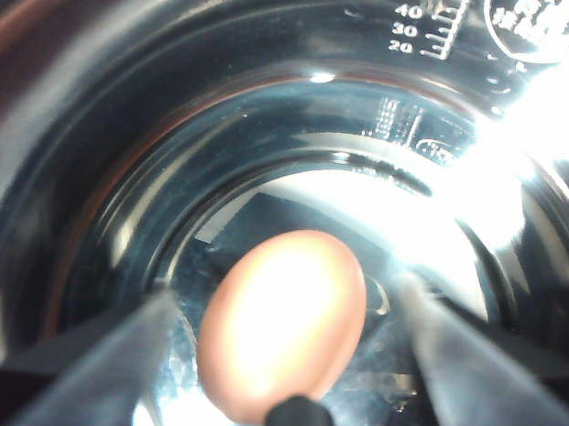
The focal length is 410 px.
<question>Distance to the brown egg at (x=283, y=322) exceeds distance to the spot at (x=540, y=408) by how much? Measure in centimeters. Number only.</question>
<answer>2.4</answer>
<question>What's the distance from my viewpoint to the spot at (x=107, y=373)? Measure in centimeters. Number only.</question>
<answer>9.6</answer>
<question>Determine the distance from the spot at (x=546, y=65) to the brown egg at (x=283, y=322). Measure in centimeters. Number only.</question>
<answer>9.1</answer>
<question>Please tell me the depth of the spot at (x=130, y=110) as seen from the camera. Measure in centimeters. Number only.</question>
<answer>10.8</answer>
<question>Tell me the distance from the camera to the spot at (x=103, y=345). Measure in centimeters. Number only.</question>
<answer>9.2</answer>
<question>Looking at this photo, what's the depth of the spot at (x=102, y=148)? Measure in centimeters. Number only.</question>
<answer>10.9</answer>
